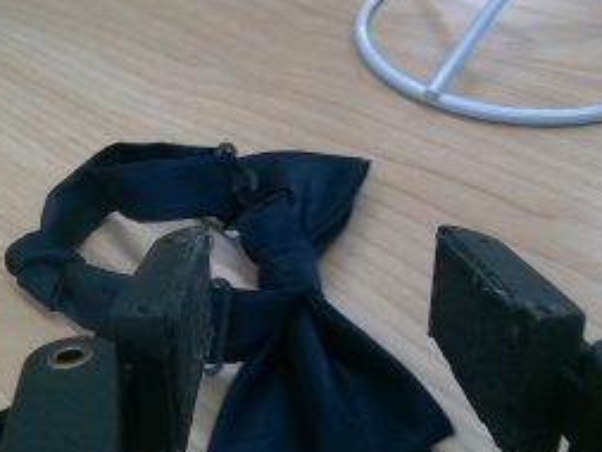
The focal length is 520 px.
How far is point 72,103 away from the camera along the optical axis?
8.67 inches

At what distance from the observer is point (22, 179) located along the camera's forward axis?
19.0 cm

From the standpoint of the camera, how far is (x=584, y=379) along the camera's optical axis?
7.0cm

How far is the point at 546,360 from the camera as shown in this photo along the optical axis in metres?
0.07

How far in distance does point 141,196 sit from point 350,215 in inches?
2.54

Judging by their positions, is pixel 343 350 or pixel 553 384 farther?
pixel 343 350

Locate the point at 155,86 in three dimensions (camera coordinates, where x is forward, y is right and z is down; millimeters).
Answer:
(224, -63, -60)

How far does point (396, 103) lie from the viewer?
203 mm

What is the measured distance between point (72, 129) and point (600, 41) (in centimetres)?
22.1

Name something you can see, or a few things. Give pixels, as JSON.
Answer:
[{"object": "navy bow tie", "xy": [303, 393]}, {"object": "wire rack", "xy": [527, 44]}]

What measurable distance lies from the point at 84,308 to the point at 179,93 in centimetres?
11.4

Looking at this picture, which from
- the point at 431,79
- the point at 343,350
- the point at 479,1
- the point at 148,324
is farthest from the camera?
the point at 479,1

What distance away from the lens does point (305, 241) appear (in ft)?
0.46

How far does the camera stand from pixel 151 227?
168mm

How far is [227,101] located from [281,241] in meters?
0.10

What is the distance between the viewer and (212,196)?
147 mm

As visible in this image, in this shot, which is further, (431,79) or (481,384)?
(431,79)

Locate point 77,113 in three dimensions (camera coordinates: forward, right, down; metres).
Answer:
(0.216, -0.094, -0.048)
